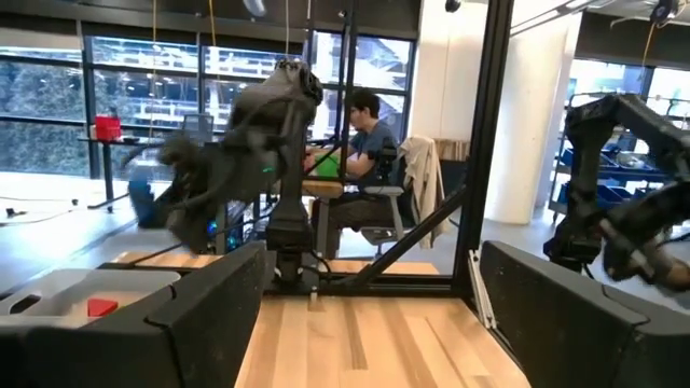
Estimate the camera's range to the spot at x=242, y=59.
~424.1 cm
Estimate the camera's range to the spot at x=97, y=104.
~417.1 cm
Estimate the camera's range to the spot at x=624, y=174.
~439.4 cm
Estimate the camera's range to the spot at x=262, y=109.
~42.3 cm
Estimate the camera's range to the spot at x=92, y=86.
~414.2 cm
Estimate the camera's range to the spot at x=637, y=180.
~442.4 cm
